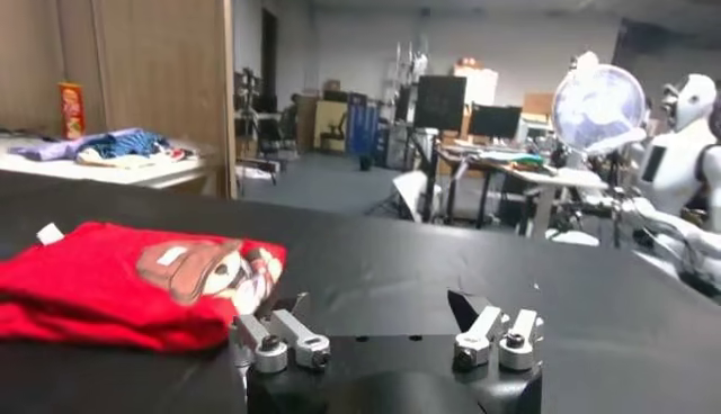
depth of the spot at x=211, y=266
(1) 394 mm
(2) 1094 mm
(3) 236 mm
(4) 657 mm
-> 1
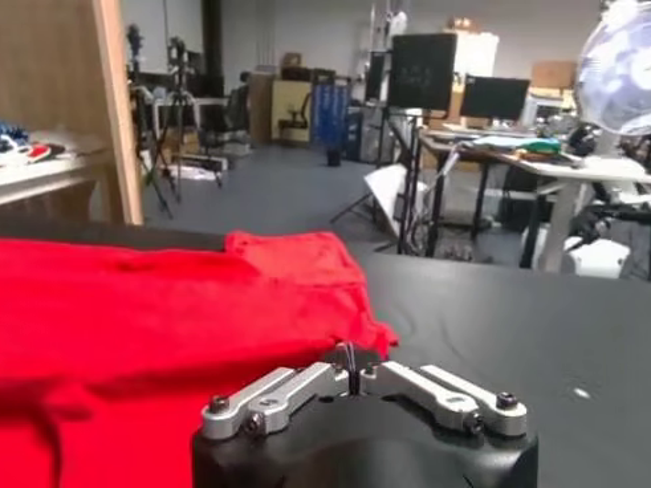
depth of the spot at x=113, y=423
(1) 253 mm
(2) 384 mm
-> 1
